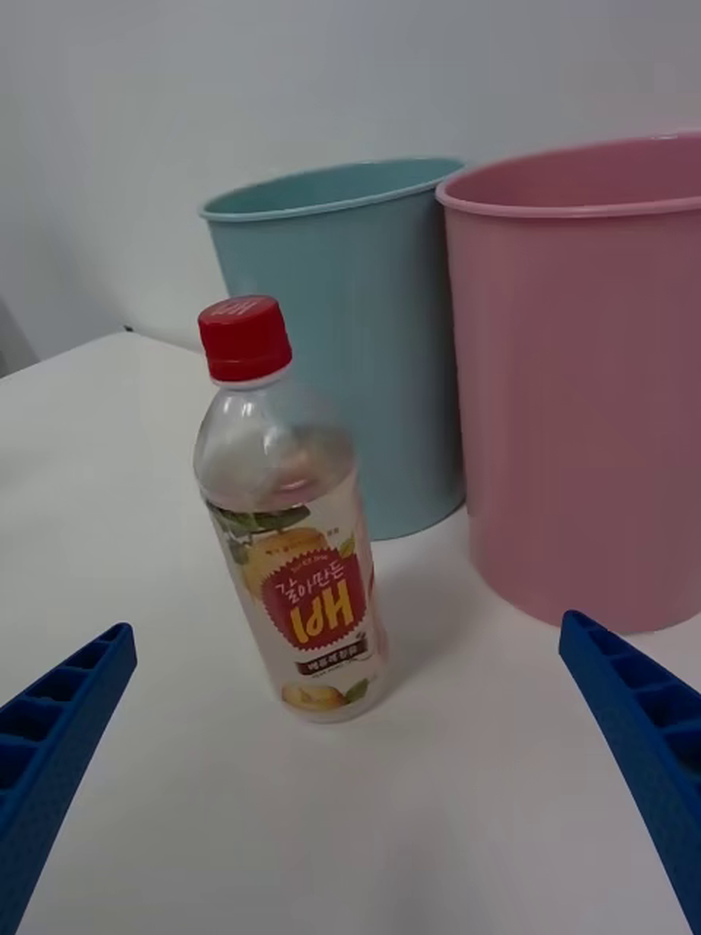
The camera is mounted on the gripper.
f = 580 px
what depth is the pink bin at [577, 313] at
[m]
0.22 meters
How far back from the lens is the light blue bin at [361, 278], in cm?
30 centimeters
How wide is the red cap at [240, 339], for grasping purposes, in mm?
29 millimeters
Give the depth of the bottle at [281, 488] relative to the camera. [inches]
8 inches
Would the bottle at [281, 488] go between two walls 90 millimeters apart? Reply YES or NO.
YES
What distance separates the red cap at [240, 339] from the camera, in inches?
8 inches
